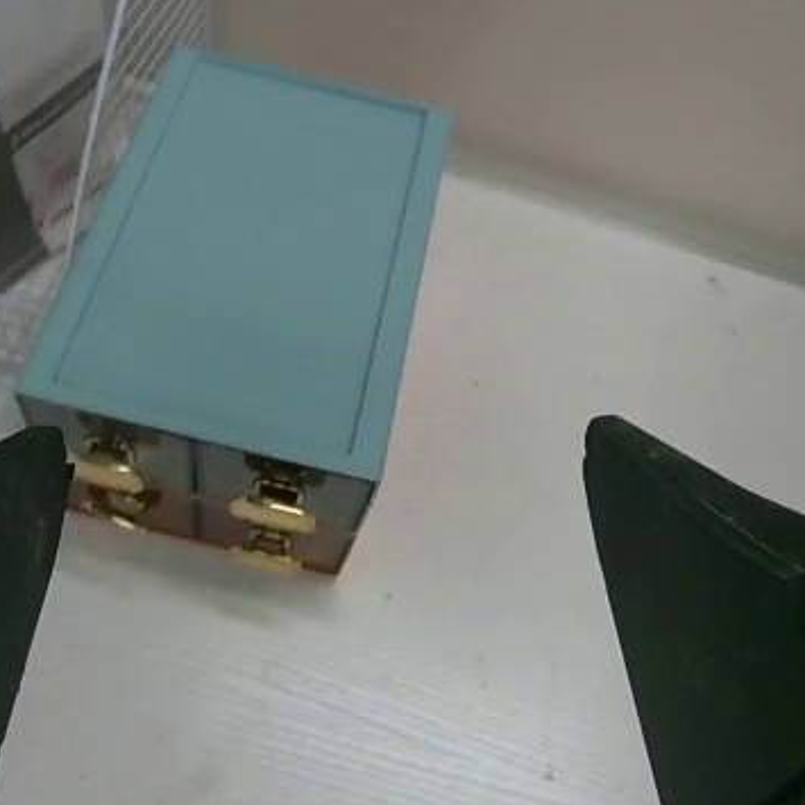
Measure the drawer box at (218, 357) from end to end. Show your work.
Physical span ≈ 25.9 cm
Opposite edges: (176, 532), (287, 73)
Span in pixels = √((287 − 176)² + (532 − 73)²) = 472 px
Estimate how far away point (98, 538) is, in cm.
49.7
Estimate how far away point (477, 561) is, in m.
0.52
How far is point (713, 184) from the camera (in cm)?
64.9
